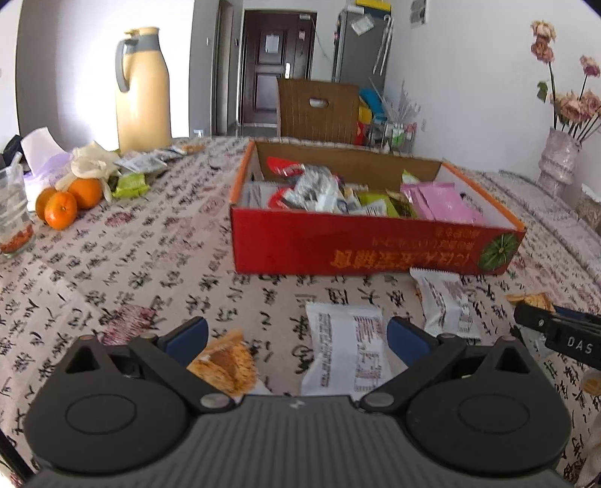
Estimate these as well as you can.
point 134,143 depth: 0.54 meters
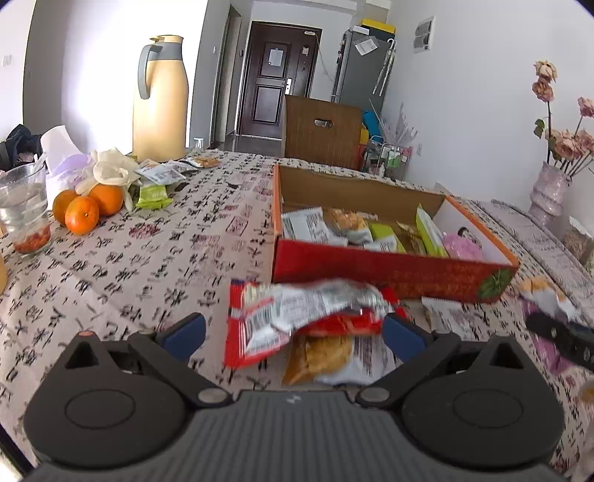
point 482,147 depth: 1.15 meters
